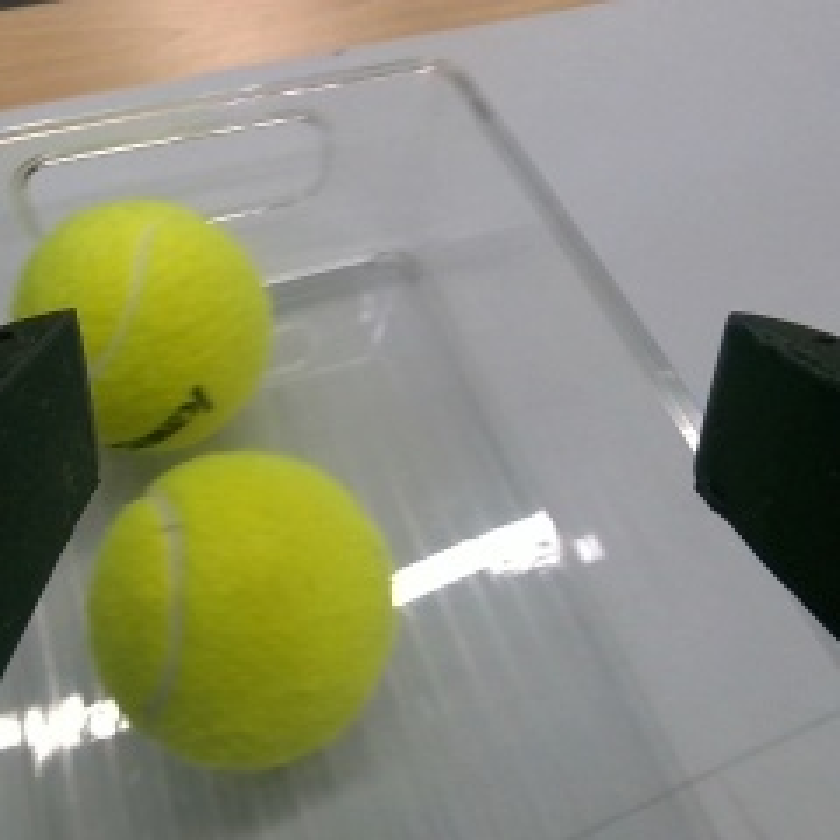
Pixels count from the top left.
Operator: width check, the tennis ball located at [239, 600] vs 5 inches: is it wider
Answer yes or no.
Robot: no
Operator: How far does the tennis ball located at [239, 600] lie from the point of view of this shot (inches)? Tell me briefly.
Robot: Approximately 5.6 inches.
